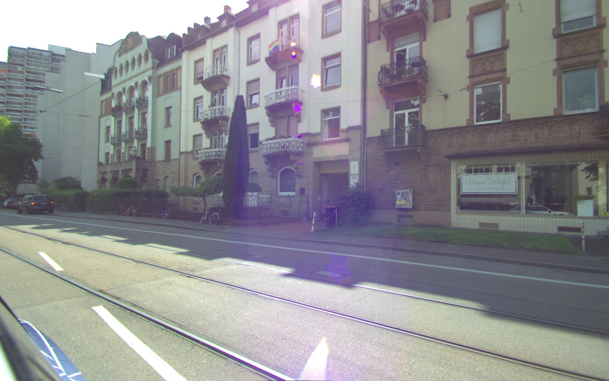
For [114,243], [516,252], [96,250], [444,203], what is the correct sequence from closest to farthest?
[96,250]
[516,252]
[114,243]
[444,203]

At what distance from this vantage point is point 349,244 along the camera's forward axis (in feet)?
37.5

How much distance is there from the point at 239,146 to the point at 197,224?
16.4ft

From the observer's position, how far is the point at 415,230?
14.0m

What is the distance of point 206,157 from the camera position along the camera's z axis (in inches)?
1049

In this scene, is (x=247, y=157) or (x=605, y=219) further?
(x=247, y=157)

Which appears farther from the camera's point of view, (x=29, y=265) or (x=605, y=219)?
(x=605, y=219)

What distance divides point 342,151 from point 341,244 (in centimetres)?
946

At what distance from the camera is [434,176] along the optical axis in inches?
661

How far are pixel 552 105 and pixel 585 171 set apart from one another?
6.27m

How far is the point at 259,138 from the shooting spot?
81.6 feet

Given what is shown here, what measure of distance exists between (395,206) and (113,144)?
35.2 meters

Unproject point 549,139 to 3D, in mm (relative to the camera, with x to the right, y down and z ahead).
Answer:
(10982, -2139, 13936)

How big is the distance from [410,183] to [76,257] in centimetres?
1528

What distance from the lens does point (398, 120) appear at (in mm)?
23450

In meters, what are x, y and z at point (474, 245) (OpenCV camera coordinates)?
(5.81, 1.81, 10.53)

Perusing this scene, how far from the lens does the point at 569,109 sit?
13.8 meters

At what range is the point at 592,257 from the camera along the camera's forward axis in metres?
8.72

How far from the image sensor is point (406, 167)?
1771cm

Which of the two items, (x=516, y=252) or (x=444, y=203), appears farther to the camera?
(x=444, y=203)

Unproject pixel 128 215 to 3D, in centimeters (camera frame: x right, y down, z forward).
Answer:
(-1324, 193, 2452)

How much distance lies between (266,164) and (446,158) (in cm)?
1185

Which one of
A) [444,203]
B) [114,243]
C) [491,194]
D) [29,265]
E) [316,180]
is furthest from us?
[316,180]
